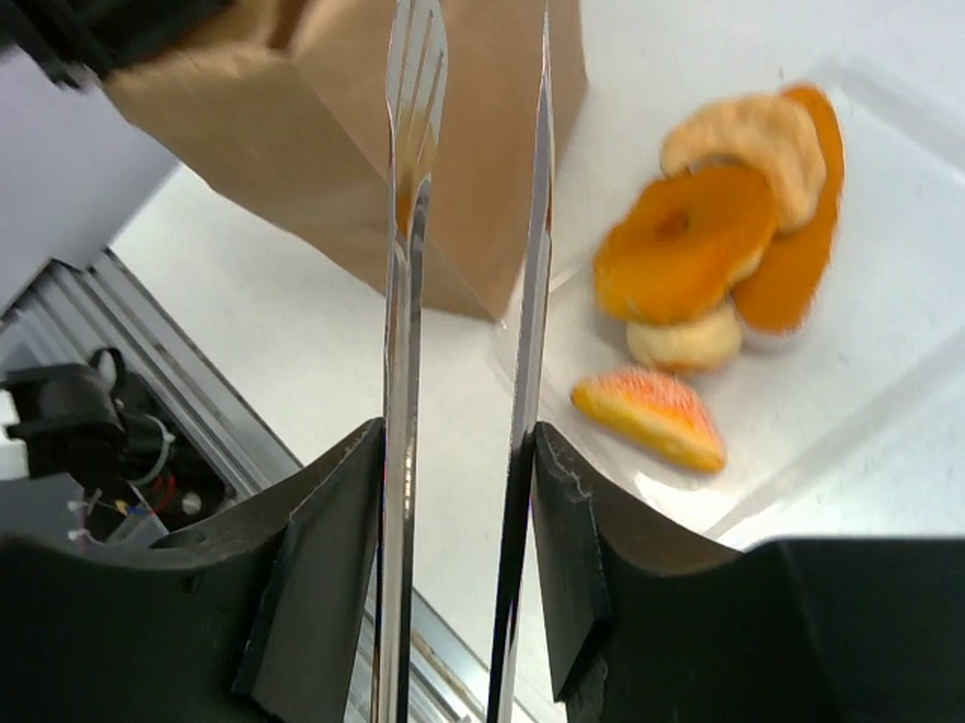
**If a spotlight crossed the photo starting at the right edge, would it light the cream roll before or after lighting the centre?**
before

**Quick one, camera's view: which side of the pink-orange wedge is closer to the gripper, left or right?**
left

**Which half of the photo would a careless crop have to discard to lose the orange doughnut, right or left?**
right

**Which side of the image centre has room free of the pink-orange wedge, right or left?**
left

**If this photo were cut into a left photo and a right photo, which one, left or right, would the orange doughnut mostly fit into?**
right

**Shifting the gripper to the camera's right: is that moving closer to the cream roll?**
yes

